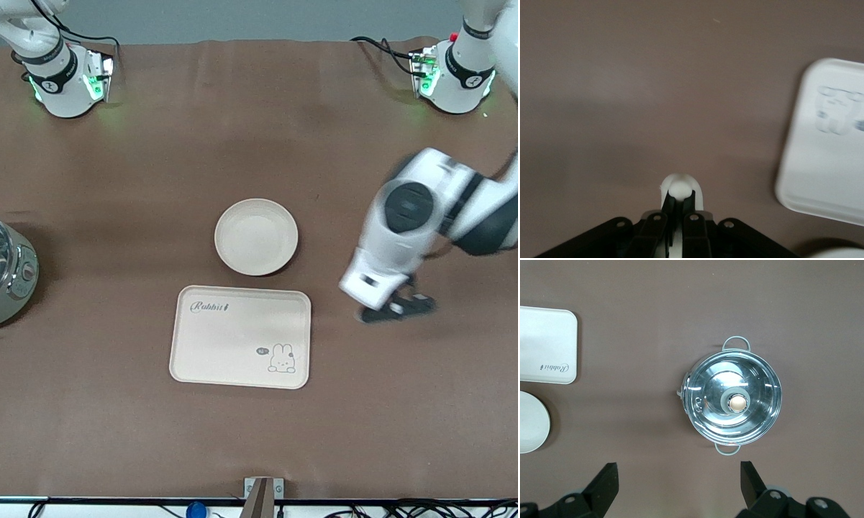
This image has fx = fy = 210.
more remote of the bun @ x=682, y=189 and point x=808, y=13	Point x=808, y=13.
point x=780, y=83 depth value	297 mm.
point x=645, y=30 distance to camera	302 mm.
